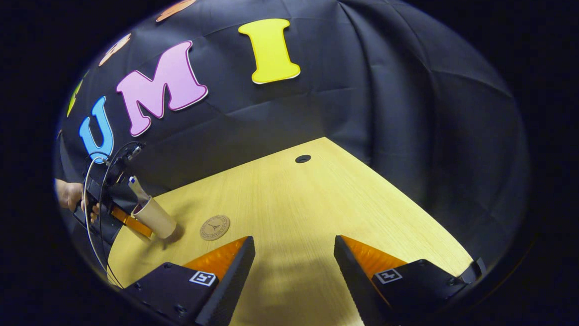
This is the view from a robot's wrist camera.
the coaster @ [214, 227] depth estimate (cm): 32.5
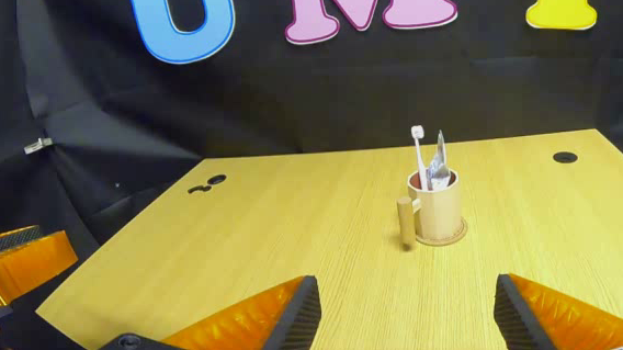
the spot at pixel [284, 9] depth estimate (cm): 66.5
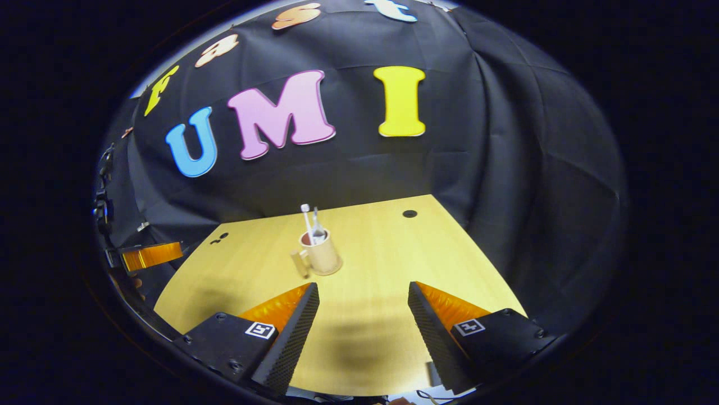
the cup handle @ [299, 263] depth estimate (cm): 39.3
